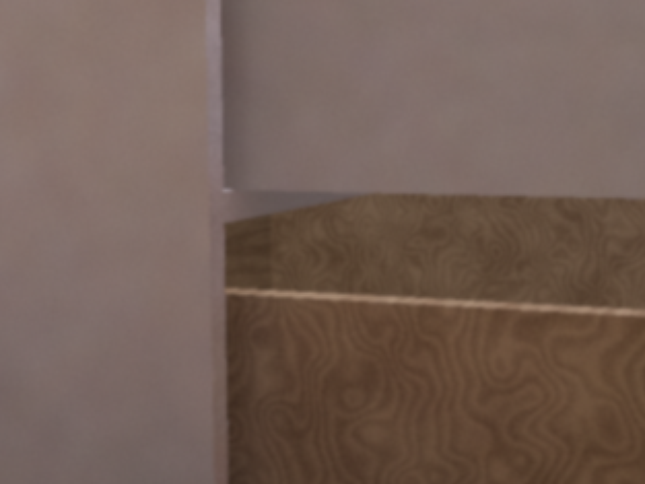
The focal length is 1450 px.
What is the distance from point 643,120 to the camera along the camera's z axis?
29.6cm

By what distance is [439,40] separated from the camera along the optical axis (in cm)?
31.0

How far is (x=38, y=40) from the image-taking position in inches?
13.15

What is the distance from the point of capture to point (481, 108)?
0.31 m

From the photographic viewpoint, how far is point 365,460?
1.072 feet

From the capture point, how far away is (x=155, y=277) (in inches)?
12.93

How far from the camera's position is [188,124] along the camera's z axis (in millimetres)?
321

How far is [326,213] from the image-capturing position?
26.13 inches

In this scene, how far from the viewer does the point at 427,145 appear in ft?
1.03
